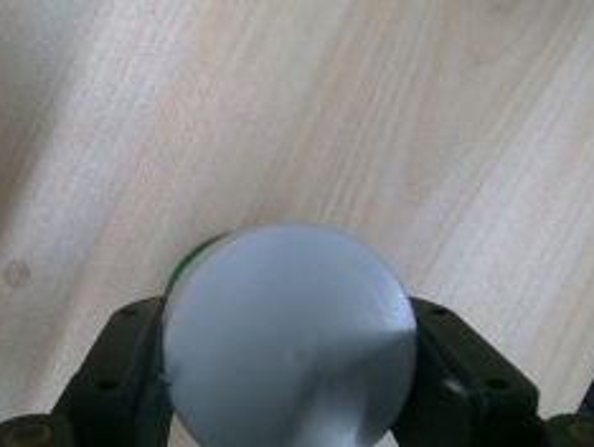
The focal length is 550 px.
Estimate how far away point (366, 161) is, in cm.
14.0
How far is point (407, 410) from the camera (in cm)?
9.3
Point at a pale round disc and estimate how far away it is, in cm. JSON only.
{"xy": [290, 323], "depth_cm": 8.4}
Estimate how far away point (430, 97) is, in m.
0.140
